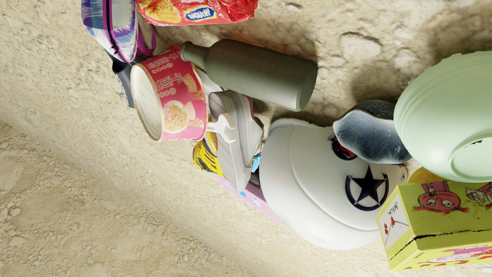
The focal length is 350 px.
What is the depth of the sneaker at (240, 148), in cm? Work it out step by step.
Opposite edges: (211, 92), (244, 189)
True size across the view ≈ 19.0 cm
Size in the image = √((244 − 211)² + (189 − 92)²) = 102 px
Depth = focal length × true size ÷ size in the image = 350 × 19.0 ÷ 102 = 65.2 cm
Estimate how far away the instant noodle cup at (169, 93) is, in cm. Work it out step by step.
Opposite edges: (171, 45), (171, 140)
True size across the view ≈ 16.9 cm
Size in the image = 140 − 45 = 95 px
Depth = focal length × true size ÷ size in the image = 350 × 16.9 ÷ 95 = 62.3 cm
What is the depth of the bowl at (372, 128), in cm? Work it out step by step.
Opposite edges: (333, 123), (411, 157)
True size across the view ≈ 11.6 cm
Size in the image = √((411 − 333)² + (157 − 123)²) = 85 px
Depth = focal length × true size ÷ size in the image = 350 × 11.6 ÷ 85 = 47.8 cm
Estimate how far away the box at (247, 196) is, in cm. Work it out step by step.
Opposite edges: (218, 181), (283, 223)
True size across the view ≈ 20.3 cm
Size in the image = √((283 − 218)² + (223 − 181)²) = 77 px
Depth = focal length × true size ÷ size in the image = 350 × 20.3 ÷ 77 = 92.3 cm
